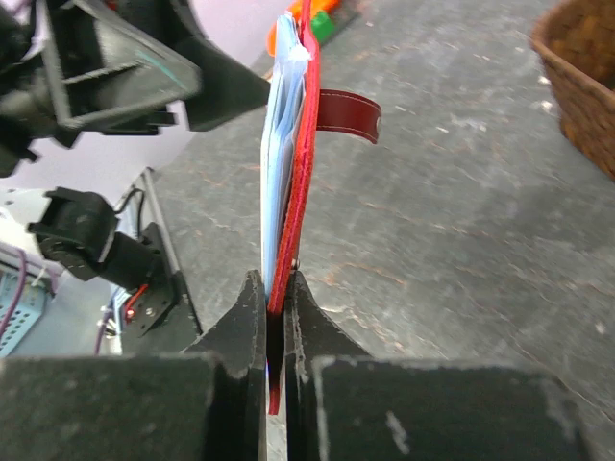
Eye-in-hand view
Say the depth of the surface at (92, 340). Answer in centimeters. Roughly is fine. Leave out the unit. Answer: 56
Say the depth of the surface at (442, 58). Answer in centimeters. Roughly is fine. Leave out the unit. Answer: 39
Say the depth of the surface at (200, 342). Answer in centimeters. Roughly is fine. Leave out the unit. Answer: 8
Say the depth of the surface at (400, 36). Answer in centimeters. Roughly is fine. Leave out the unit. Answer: 46
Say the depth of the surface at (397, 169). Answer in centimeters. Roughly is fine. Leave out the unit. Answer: 36
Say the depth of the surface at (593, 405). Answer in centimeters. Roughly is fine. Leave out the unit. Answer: 20
